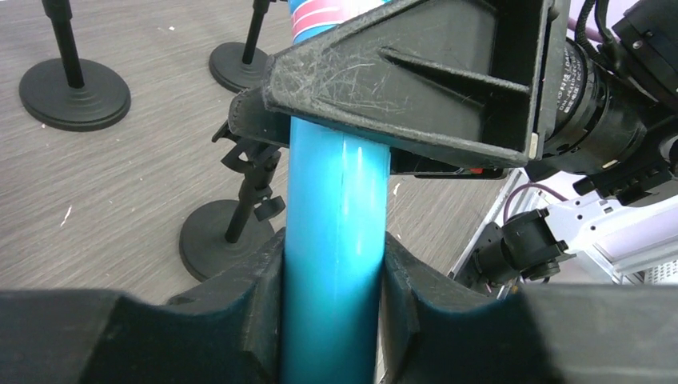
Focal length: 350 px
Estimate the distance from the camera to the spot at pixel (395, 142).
105 mm
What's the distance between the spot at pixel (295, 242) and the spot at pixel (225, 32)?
612 mm
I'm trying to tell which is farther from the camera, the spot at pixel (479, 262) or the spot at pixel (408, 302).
The spot at pixel (479, 262)
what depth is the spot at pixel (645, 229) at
690 mm
